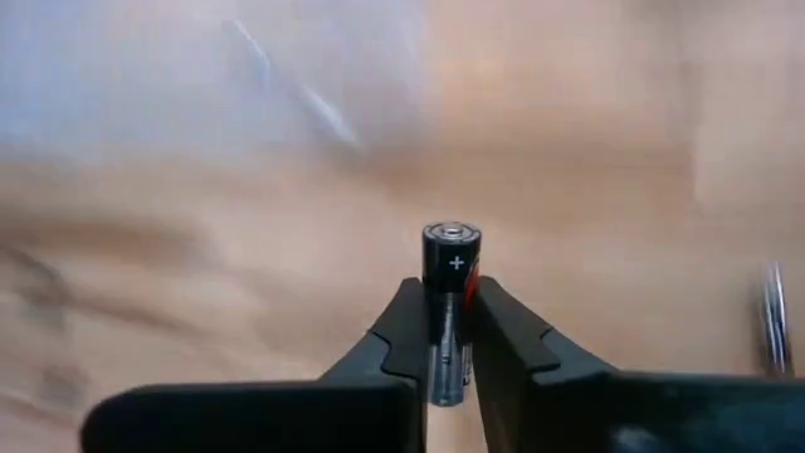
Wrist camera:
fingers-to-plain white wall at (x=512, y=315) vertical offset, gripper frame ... Not visible
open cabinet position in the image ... Not in frame
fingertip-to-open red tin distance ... Not in the image
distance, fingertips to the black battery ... 0.9 inches
